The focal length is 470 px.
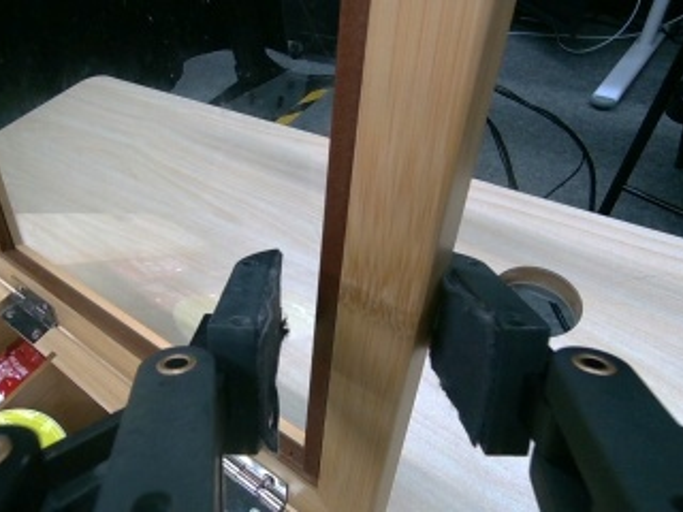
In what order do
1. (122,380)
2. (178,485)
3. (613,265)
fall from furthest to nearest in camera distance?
(613,265)
(122,380)
(178,485)

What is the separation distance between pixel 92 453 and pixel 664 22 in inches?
80.69

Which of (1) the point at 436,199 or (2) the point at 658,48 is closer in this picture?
(1) the point at 436,199

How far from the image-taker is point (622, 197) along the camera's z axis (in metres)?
1.178

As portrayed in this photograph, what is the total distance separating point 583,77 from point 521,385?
1.773m

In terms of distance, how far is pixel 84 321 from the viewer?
192 mm

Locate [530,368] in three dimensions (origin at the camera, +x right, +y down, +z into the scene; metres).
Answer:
(0.029, 0.017, 0.072)

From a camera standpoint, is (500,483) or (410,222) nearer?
(410,222)

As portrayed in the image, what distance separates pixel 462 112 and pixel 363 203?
2.1 cm

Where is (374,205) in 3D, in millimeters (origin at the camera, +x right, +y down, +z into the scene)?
(5, -8, 77)

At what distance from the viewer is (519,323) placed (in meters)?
0.072

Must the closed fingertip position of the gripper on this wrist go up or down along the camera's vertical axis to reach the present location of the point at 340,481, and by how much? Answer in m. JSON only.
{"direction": "down", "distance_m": 0.050}

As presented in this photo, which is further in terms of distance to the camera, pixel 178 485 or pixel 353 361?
pixel 353 361

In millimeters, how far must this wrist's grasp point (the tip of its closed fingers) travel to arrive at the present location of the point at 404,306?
31

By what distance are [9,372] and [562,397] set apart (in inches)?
9.47

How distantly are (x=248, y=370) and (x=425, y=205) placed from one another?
0.122 feet

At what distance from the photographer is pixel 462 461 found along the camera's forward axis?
221 millimetres

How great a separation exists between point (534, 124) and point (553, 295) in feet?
4.251

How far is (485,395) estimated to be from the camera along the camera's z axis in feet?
0.243

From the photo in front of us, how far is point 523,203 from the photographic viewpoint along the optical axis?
0.328 metres

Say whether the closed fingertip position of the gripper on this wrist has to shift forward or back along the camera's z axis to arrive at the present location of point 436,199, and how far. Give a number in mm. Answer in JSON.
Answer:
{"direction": "back", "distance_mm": 41}

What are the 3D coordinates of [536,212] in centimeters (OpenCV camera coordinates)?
(13.2, -3.0, 32.1)

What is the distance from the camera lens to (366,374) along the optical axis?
94 mm

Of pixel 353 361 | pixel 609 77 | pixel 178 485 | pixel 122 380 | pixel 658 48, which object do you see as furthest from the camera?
pixel 658 48

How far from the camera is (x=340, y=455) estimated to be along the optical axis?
111 mm

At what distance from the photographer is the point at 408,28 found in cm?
6.4

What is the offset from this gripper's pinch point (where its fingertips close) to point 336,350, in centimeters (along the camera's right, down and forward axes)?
(-0.4, 1.3, -1.6)
